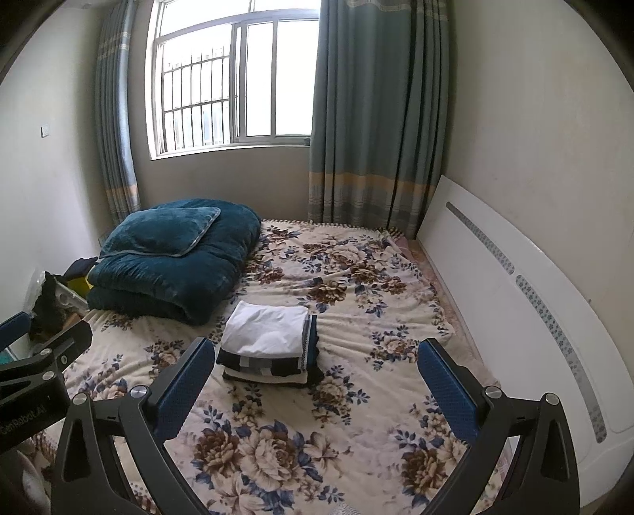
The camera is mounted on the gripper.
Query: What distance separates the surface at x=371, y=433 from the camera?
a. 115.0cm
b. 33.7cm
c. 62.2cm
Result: c
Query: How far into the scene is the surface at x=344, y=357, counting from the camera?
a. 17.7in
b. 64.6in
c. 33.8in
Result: c
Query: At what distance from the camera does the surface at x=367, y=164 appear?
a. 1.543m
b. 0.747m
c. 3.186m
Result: a
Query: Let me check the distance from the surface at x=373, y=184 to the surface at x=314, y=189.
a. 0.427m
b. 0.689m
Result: a
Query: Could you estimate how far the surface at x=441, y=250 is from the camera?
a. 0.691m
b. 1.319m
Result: b
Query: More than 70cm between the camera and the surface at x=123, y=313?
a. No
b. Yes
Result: b
